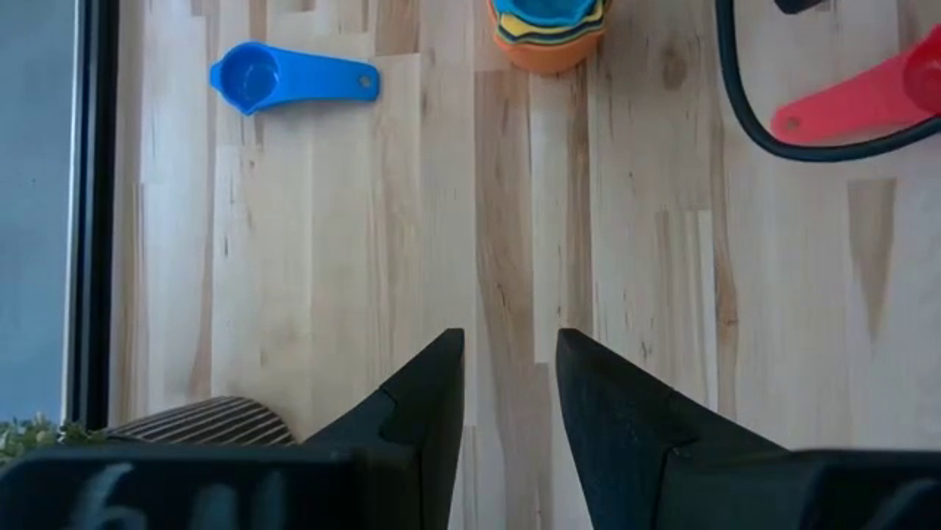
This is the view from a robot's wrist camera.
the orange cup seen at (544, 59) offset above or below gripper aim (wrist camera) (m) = up by 0.080
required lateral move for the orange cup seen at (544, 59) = right
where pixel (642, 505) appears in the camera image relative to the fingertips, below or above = below
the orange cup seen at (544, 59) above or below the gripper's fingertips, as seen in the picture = above
